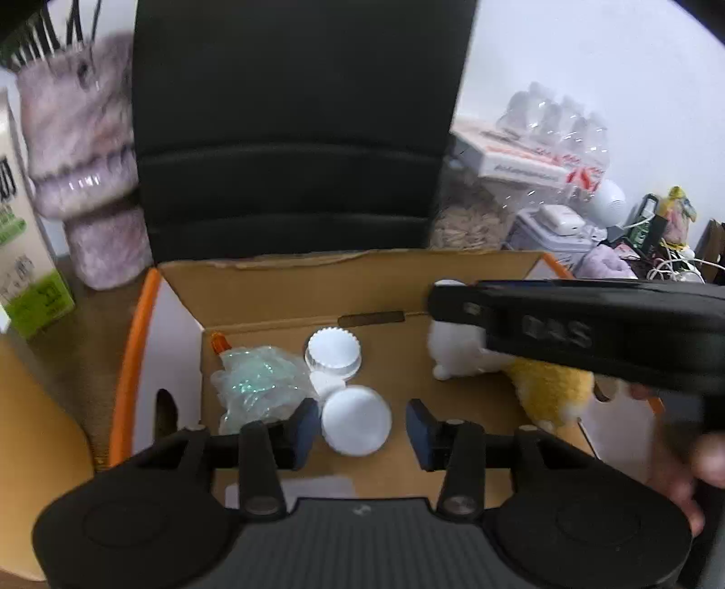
<question>Let me know whether the ridged white lid exceeds 2 cm in width. Return a boolean.</question>
<answer>True</answer>
<question>Which of the large white cap and the orange-edged cardboard box is the camera farther from?</question>
<answer>The orange-edged cardboard box</answer>
<question>If you measured straight from the large white cap at (357, 426) to the ridged white lid at (334, 352) with a ruler, what would you get in centimetres? No need to be exact.</question>
<answer>~6 cm</answer>
<question>How far apart, point to point, are the black paper bag at (290, 127) and the orange-edged cardboard box at (281, 281) in centimetres? No need to be exact.</question>
<answer>~12 cm</answer>
